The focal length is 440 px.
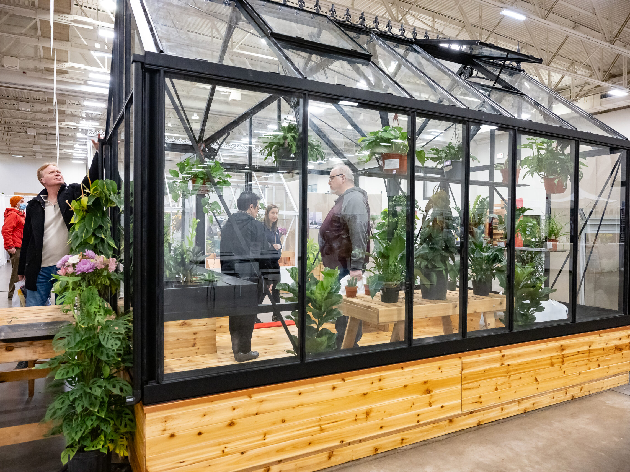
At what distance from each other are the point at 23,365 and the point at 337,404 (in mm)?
3382

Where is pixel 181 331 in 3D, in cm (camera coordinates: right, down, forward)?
(-73, 52, 243)

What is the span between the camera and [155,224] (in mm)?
2313

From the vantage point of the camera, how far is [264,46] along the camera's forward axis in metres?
3.13

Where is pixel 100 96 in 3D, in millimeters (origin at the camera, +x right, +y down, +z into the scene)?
(-5113, -3335, 10656)

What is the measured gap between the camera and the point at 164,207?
236 cm

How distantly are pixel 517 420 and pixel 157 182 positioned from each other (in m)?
3.25

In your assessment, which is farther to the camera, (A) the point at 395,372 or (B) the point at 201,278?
(A) the point at 395,372

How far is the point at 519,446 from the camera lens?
3.07m

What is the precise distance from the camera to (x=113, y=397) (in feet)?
8.37

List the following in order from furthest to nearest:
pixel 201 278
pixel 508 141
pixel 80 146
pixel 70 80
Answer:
pixel 80 146 → pixel 70 80 → pixel 508 141 → pixel 201 278

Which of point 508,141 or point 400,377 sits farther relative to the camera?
point 508,141

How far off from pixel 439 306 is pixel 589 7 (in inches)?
334

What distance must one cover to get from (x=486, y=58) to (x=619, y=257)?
2.53m

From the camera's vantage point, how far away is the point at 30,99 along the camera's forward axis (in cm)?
1290

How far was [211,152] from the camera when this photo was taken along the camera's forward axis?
106 inches

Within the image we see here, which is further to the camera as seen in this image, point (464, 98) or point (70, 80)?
point (70, 80)

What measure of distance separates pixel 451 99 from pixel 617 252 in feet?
8.45

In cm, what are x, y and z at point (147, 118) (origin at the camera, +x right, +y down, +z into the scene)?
(-85, -60, 227)

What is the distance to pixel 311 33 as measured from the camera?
354cm

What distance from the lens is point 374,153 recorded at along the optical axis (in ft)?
10.0

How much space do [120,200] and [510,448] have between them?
3121 mm

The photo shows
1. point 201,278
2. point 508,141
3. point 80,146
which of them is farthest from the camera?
point 80,146
